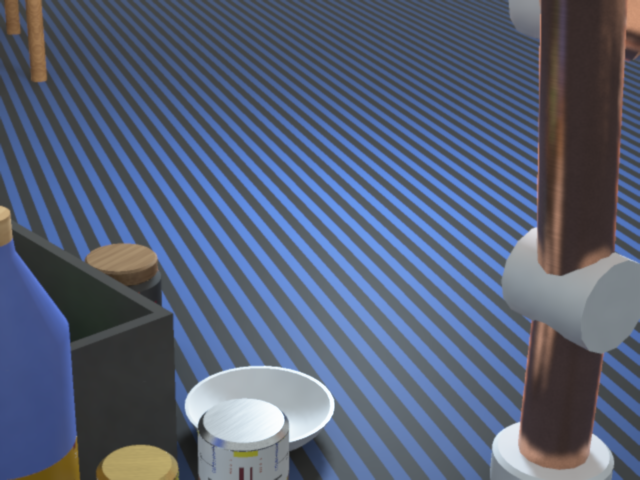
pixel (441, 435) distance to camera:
102.1 centimeters.
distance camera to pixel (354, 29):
250.0 centimeters.
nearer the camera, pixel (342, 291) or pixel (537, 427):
Pixel (537, 427).
